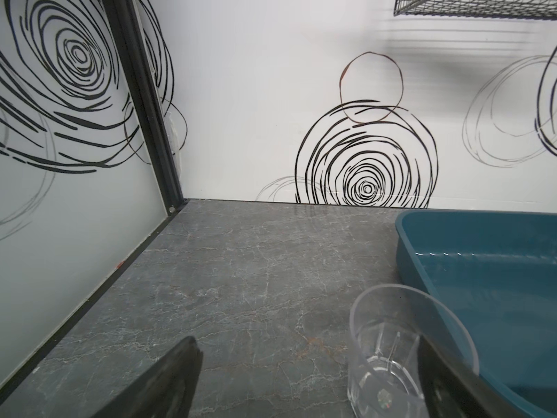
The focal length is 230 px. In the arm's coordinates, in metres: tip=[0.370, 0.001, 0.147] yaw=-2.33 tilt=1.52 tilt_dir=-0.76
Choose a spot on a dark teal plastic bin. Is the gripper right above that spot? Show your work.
Dark teal plastic bin: at (540, 280)
Spot straight below the gripper: below the image
Error right in the image ≈ 0.329 m
Error up in the image ≈ 0.178 m
Image right, in the arm's axes = (cos(yaw), sin(yaw)) = (cos(-2.33), sin(-2.33)) = (-0.688, -0.725)
Image up, in the arm's axes = (-sin(yaw), cos(yaw)) = (0.725, -0.688)
Move = error right × image right + error up × image up = 0.329 × (-0.688, -0.725) + 0.178 × (0.725, -0.688) = (-0.097, -0.361) m
Goal = tip + move = (0.370, 0.001) + (-0.097, -0.361) = (0.273, -0.360) m
Length of the move = √((-0.097)² + (-0.361)²) = 0.374 m
Lined up (within 0.02 m)? 0.374 ≥ 0.02, so no
